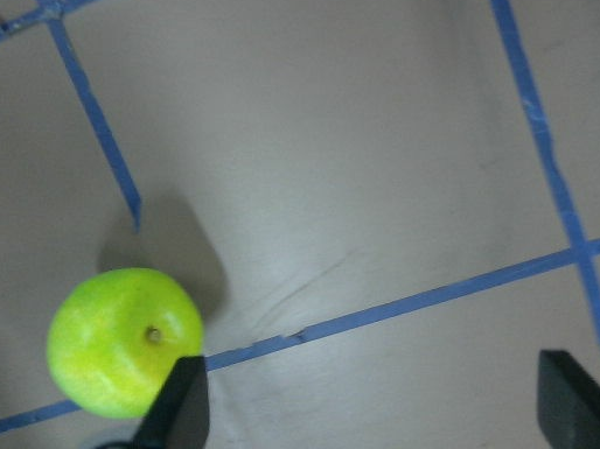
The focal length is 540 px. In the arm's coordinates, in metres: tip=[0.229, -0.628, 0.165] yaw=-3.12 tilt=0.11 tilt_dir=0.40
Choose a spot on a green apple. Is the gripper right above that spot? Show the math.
Green apple: at (124, 342)
Going straight down, the gripper lands at: (377, 223)
Gap right in the image: about -0.131 m
Gap up in the image: about -0.049 m
Image right, in the arm's axes = (cos(yaw), sin(yaw)) = (cos(-3.12), sin(-3.12)) = (-1.000, -0.022)
Image up, in the arm's axes = (-sin(yaw), cos(yaw)) = (0.022, -1.000)
Move = gap right * image right + gap up * image up = -0.131 * (-1.000, -0.022) + (-0.049) * (0.022, -1.000) = (0.130, 0.052) m
New position = tip + move = (0.229, -0.628) + (0.130, 0.052) = (0.359, -0.576) m
Distance to move = sqrt(0.130^2 + 0.052^2) = 0.140 m
Lined up (within 0.02 m)? 0.140 >= 0.02, so no
